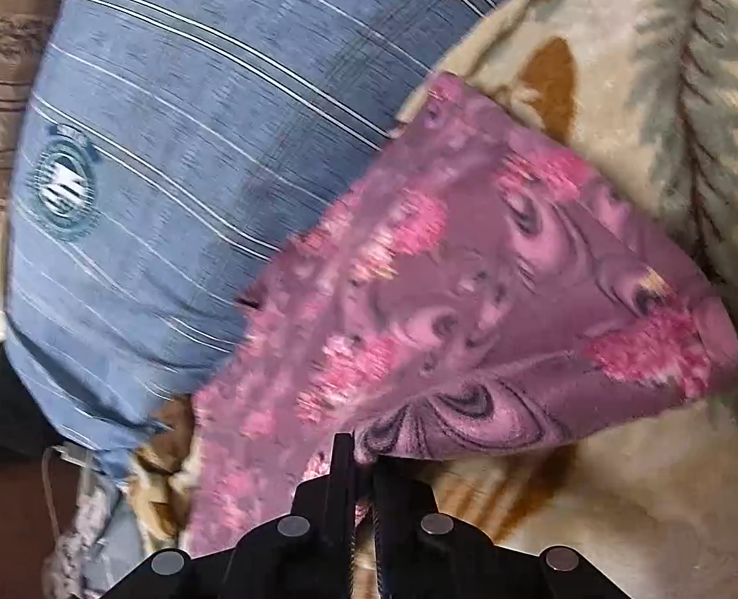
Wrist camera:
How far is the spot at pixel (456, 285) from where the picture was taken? 5.6 in
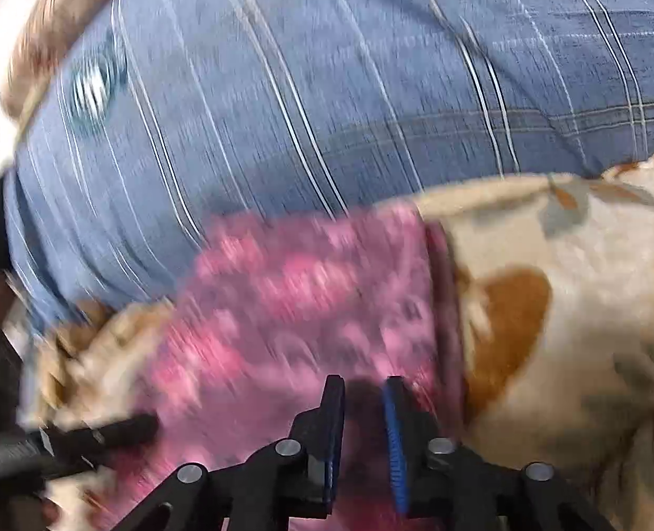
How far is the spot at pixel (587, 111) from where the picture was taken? 6.8 in
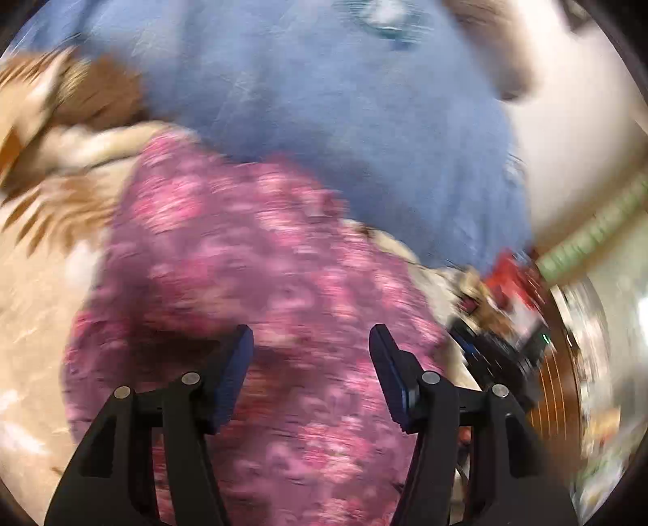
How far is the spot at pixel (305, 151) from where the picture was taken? 11.7 in
